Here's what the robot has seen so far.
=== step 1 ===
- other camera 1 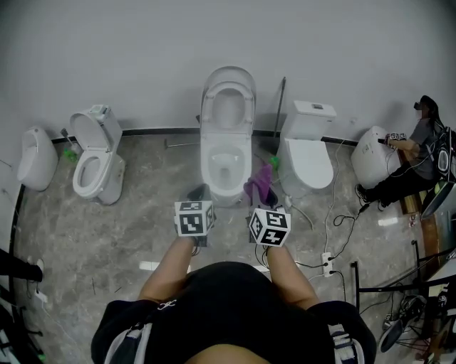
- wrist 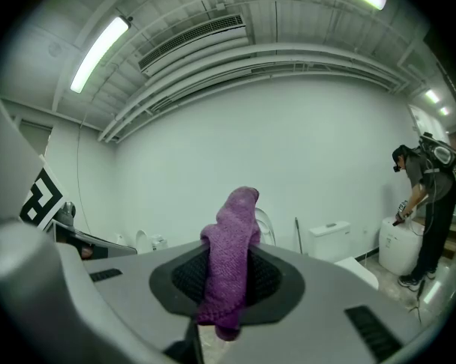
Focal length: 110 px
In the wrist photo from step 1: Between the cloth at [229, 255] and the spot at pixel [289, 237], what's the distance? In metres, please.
The distance is about 1.31m.
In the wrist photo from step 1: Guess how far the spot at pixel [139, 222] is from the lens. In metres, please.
Maybe 1.63m.
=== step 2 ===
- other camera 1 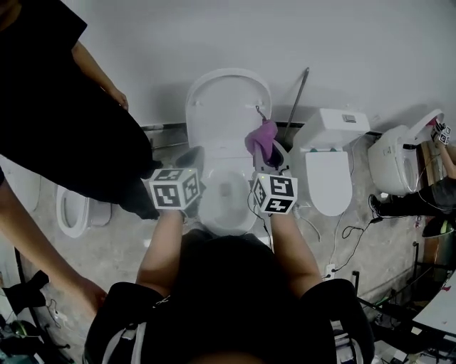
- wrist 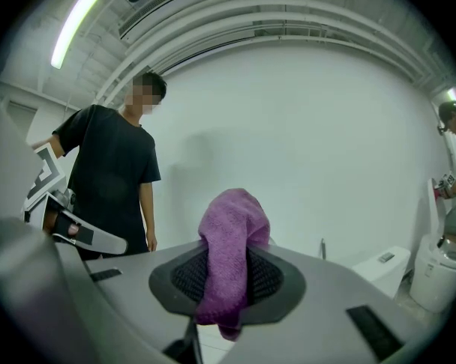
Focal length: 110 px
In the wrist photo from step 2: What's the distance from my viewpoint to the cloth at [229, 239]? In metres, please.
0.09m, roughly.
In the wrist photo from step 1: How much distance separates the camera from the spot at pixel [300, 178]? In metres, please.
I'd say 1.10m.
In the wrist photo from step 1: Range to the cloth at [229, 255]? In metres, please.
I'd estimate 0.08m.
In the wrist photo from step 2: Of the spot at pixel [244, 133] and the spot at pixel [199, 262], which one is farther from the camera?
The farther one is the spot at pixel [244, 133].
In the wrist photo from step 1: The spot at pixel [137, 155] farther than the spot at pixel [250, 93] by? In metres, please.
The spot at pixel [137, 155] is farther by 0.45m.
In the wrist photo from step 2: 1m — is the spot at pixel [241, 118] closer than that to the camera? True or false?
True.
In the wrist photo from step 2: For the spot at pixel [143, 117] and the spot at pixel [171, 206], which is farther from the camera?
The spot at pixel [143, 117] is deeper.
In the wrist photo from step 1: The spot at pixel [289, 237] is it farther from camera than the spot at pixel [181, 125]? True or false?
False.
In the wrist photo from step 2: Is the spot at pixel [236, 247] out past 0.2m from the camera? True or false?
False.
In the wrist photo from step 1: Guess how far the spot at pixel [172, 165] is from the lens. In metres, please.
Approximately 1.53m.
